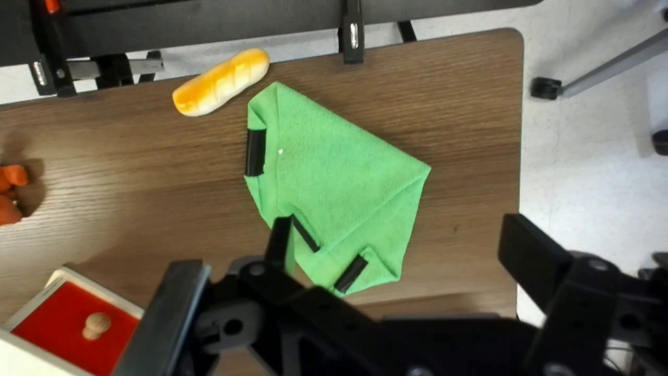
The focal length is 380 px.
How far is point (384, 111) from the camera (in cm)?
38.4
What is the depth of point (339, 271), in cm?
43.4
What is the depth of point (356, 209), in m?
0.41
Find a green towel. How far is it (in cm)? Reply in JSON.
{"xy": [337, 179], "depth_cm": 39.7}
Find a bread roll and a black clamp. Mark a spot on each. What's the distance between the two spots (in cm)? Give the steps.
Bread roll: at (205, 93), depth ~ 36.6 cm
Black clamp: at (351, 32), depth ~ 34.3 cm
Gap in the image plane ~ 14.7 cm
Depth gap = 36.6 - 34.3 = 2.3 cm
Distance = sqrt(gap in the image plane**2 + depth gap**2) = sqrt(14.7**2 + 2.3**2) = 14.9 cm
